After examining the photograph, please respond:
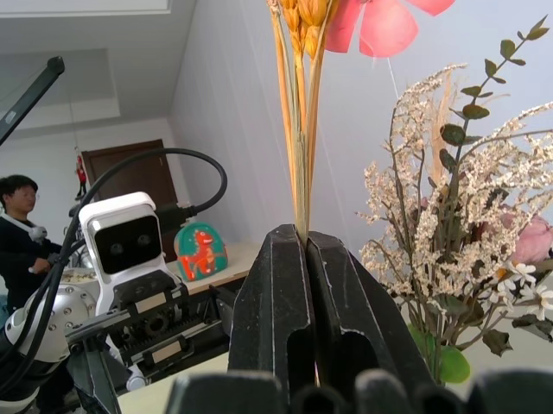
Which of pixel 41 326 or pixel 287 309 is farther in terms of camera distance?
pixel 41 326

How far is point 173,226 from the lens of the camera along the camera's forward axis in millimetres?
254

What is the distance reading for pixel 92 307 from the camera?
0.900 feet

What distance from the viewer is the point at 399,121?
0.791 feet

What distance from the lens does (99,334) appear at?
7.74 inches

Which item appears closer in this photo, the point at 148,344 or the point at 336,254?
the point at 336,254

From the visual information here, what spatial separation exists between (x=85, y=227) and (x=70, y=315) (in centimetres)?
10.8

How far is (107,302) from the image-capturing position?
21.7cm

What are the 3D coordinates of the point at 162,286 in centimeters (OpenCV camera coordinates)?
(-7.1, 5.2, 22.2)

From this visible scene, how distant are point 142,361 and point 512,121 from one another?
263 mm

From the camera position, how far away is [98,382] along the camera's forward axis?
0.526ft

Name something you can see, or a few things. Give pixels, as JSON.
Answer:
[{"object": "person", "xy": [18, 233]}]

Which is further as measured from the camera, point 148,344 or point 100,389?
point 148,344

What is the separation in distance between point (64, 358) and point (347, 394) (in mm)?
314

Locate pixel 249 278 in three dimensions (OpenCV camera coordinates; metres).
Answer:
(-0.005, 0.015, 0.071)

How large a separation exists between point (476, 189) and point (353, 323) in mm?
157

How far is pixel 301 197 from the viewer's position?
78 millimetres

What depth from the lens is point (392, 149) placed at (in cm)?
23.7
